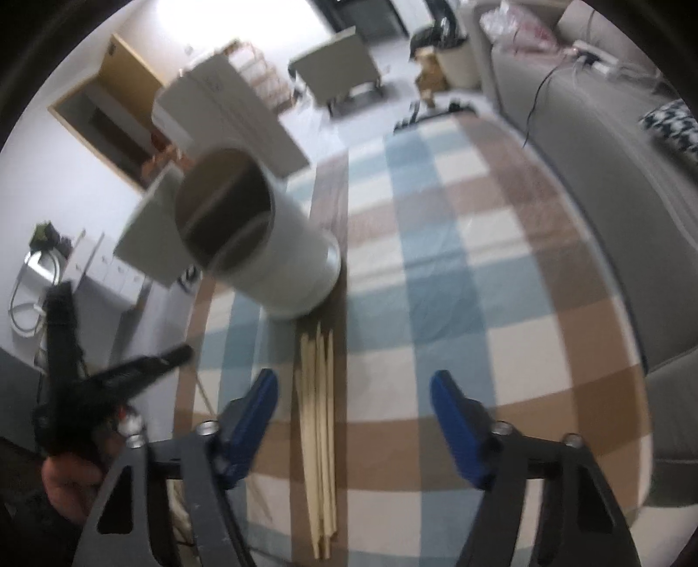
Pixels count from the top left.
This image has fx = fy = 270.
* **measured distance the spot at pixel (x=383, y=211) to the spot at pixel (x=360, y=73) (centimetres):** 146.9
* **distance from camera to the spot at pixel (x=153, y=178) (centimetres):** 181.5
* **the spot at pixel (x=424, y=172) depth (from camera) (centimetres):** 30.9
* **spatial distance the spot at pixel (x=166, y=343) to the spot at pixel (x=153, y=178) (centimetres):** 184.1
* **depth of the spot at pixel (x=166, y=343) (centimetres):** 111.5
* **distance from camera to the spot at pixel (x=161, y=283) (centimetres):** 104.6
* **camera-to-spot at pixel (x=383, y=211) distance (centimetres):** 30.8
